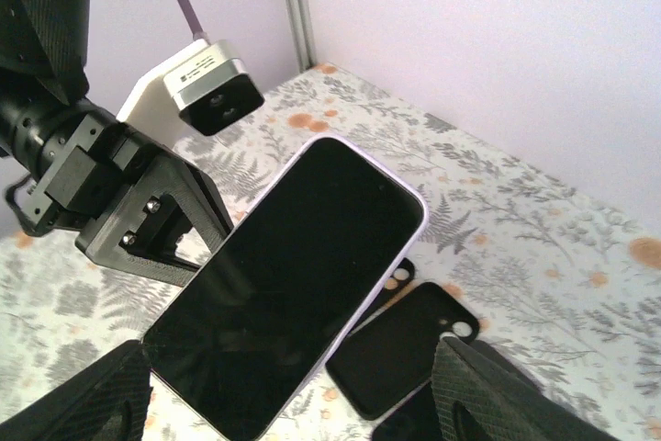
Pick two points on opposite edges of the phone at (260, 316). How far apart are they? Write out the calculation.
Actual span ≈ 14.6 cm
Opposite edges: (188, 404), (384, 169)
Apparent span = √((384 − 188)² + (404 − 169)²) = 306 px
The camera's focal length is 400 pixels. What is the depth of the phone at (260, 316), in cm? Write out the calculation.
Depth = focal length × actual span / apparent span = 400 × 14.6 / 306 = 19.1 cm
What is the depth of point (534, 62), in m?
0.438
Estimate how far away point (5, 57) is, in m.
0.199
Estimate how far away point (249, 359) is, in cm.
17.8
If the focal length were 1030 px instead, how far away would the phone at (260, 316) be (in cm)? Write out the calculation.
Depth = focal length × actual span / apparent span = 1030 × 14.6 / 306 = 49.1 cm
